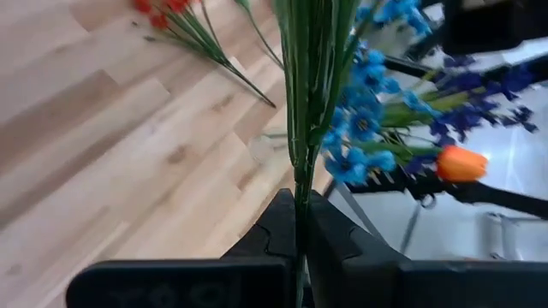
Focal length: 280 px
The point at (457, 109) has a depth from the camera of 29 cm.
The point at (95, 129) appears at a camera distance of 35 cm.
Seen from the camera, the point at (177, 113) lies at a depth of 41 cm.
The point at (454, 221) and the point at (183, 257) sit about 322 cm from each other.
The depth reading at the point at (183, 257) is 39 cm.
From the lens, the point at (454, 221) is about 286 cm away.
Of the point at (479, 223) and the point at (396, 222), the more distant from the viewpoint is the point at (479, 223).
